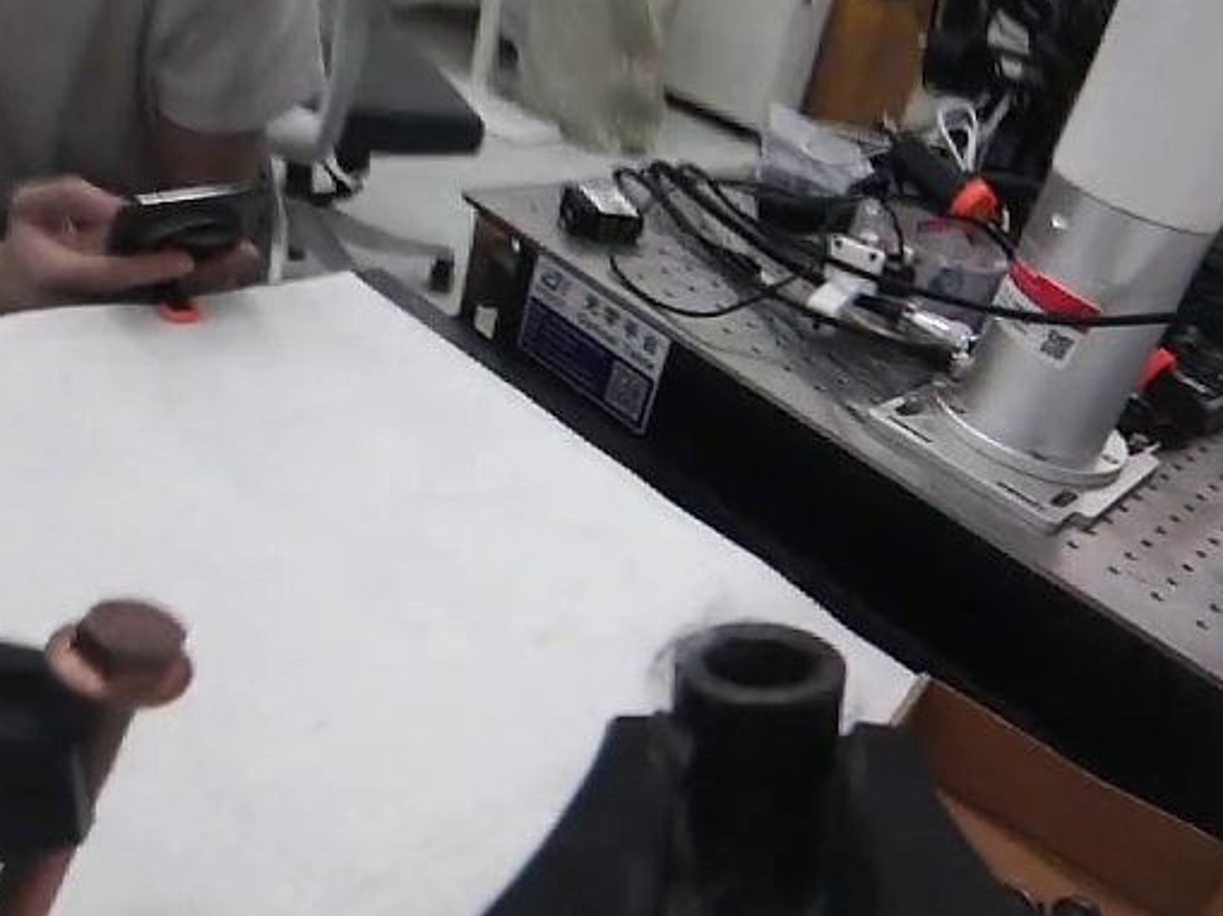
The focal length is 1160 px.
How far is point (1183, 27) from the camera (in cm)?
53.6
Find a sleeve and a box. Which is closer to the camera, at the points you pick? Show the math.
Sleeve: pixel (236, 27), depth ≈ 83.3 cm
Box: pixel (1058, 833), depth ≈ 49.3 cm
Comparison: 49.3 < 83.3
Closer: box
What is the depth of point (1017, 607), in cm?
59.4
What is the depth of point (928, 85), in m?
1.07
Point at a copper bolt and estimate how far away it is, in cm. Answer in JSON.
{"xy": [118, 657], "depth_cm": 17.5}
